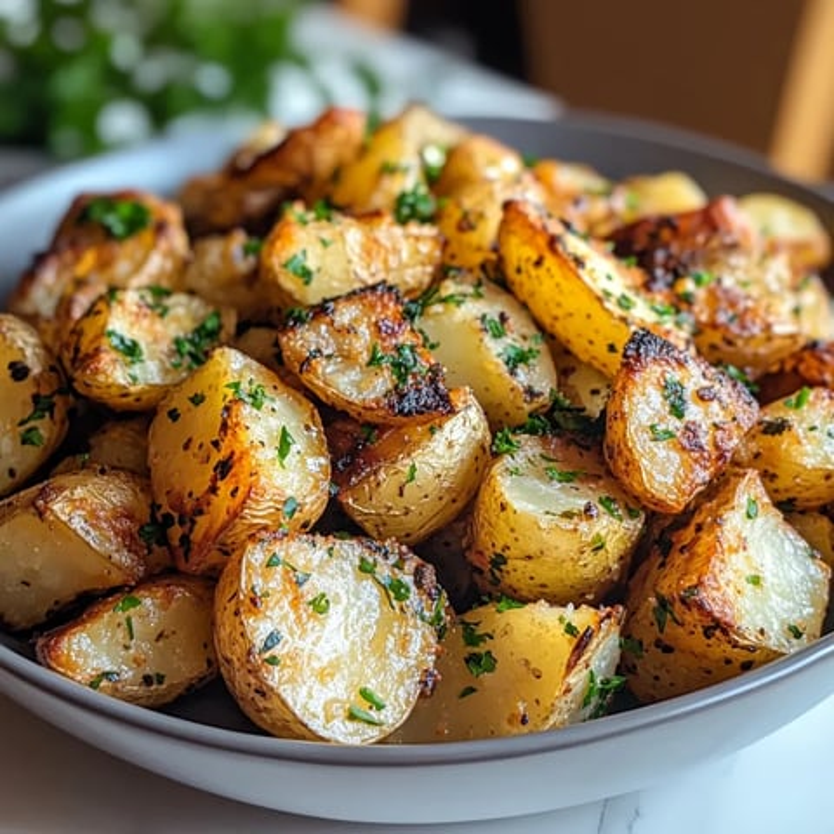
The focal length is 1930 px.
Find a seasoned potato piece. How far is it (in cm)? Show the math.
Pixel: (518, 673)
Opposite edges: (391, 737), (619, 633)
Span in the image = sqrt((619 - 391)**2 + (737 - 633)**2) = 251 px
Real span ~ 4.3 cm
Depth = focal length * real span / span in the image = 1930 * 4.3 / 251 = 33.1 cm
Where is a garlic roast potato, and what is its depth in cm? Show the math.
Pixel: (327, 635)
Opposite edges: (216, 615), (435, 652)
Span in the image = sqrt((435 - 216)**2 + (652 - 615)**2) = 222 px
Real span ~ 3.7 cm
Depth = focal length * real span / span in the image = 1930 * 3.7 / 222 = 32.2 cm
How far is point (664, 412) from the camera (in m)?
0.347
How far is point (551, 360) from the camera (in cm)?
37.8
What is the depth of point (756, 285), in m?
0.409
